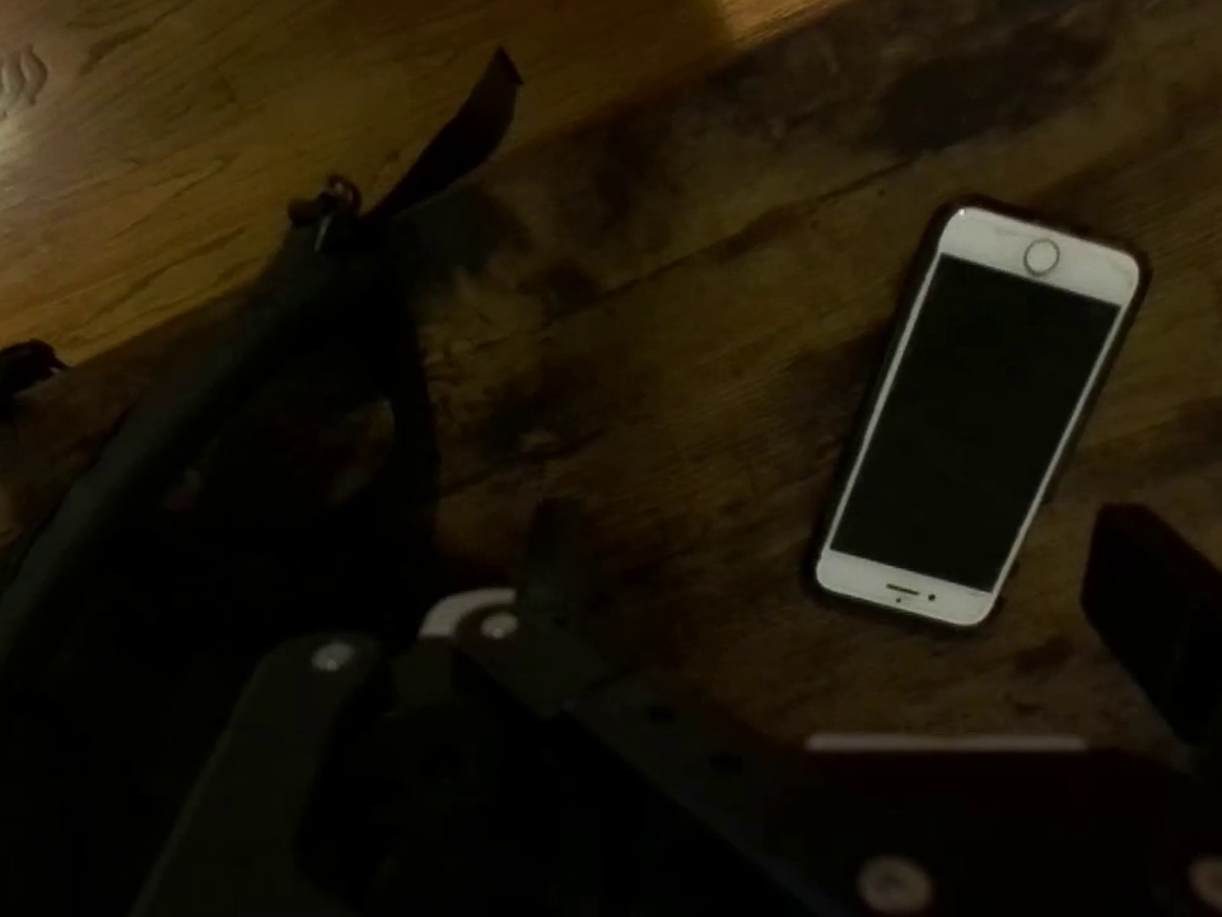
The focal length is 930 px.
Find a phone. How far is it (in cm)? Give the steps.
Position in the image: (1025, 291)
Edge pixels: (903, 612), (1049, 226)
Size in pixels = sqrt((1049 - 903)^2 + (612 - 226)^2) = 413 px
Physical size ≈ 13.6 cm
Depth = focal length * physical size / size in pixels = 930 * 13.6 / 413 = 30.6 cm
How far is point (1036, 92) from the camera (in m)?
0.28
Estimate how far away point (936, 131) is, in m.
0.28
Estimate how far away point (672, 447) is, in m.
0.32
